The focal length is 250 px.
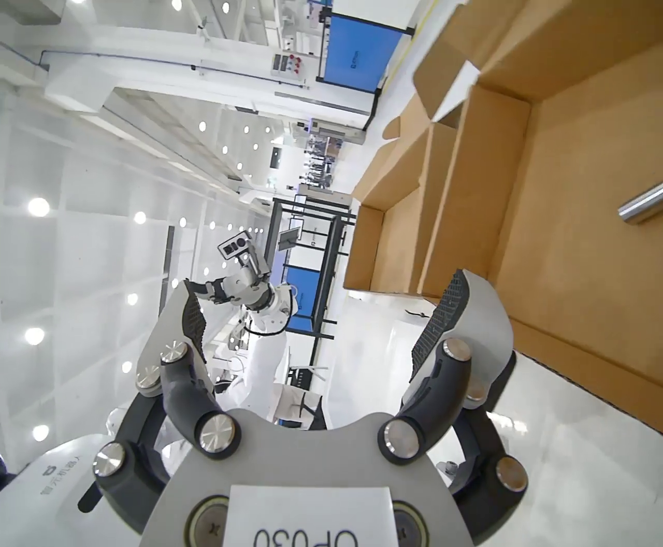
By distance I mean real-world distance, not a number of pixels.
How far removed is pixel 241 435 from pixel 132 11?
17.257 ft

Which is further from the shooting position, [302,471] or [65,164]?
[65,164]

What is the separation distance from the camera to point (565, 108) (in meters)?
0.19

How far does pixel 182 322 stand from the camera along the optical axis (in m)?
0.09

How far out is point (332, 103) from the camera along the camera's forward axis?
377.1cm

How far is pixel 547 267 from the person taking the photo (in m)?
0.19

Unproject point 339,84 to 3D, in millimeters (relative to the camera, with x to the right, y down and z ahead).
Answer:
(262, -2895, 3820)

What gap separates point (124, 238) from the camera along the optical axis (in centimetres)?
394.6

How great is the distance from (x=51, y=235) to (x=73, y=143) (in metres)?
1.24

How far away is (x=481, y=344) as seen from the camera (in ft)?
0.26

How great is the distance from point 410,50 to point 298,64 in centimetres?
161.0

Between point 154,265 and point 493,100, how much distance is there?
537.6 cm

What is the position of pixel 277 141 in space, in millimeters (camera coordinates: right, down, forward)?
(-987, -2839, 5501)

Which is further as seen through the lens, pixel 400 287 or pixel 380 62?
pixel 380 62

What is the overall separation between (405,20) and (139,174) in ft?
14.57

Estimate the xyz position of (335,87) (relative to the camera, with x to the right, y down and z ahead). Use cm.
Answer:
(21.0, -279.6, 375.8)

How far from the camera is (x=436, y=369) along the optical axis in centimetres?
7.1

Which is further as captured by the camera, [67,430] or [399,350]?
[67,430]

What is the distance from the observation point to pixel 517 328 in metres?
0.19

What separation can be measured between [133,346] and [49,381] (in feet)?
4.17

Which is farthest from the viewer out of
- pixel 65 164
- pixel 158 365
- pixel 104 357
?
pixel 104 357

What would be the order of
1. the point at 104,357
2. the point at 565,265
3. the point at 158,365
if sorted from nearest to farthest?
the point at 158,365
the point at 565,265
the point at 104,357

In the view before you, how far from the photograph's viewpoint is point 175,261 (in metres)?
4.88
